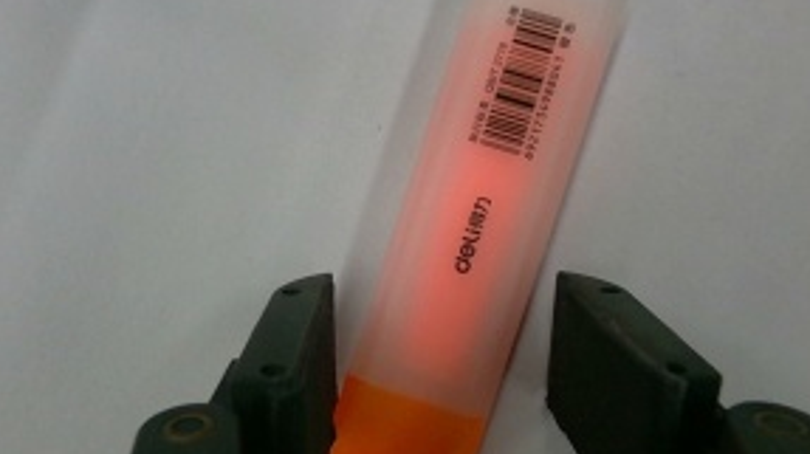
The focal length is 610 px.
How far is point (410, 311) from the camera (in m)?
0.099
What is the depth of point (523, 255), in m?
0.101
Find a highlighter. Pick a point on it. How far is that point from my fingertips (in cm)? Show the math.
Where the fingertips would meet: at (447, 320), depth ≈ 11.4 cm
Highlighter: at (543, 18), depth ≈ 9.9 cm
Forward = object depth − fingertip depth = 9.9 − 11.4 = -1.5 cm
Right of the fingertips ≈ 1.4 cm
Down from the fingertips ≈ -5.0 cm
Straight-line distance = √(forward² + right² + down²) = √((-1.5)² + 1.4² + (-5.0)²) = 5.4 cm
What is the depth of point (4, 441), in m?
0.120
